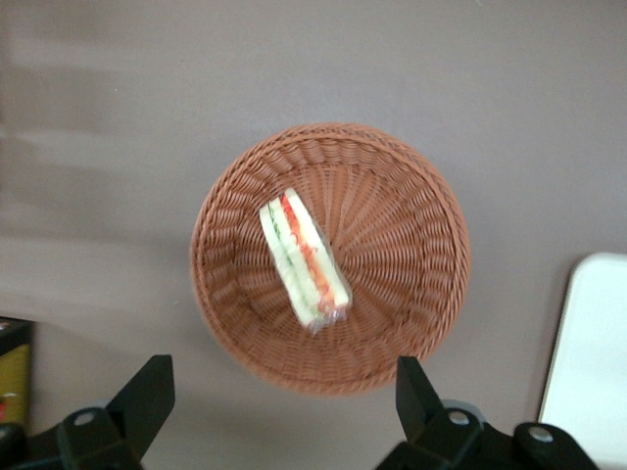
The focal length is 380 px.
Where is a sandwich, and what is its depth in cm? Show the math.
Position in the image: (304, 259)
Endpoints: (278, 272), (328, 247)
Size in pixels = √((328 - 278)² + (272 - 247)²) = 56 px
Real size ≈ 5.3 cm
Depth = focal length · real size / size in pixels = 380 · 5.3 / 56 = 36.0 cm
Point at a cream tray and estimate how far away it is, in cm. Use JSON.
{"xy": [592, 372], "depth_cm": 47.2}
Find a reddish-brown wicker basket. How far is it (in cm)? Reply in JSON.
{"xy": [412, 256], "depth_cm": 44.0}
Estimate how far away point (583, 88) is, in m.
0.43
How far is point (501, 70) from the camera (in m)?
0.42
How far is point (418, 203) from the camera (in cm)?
41.8
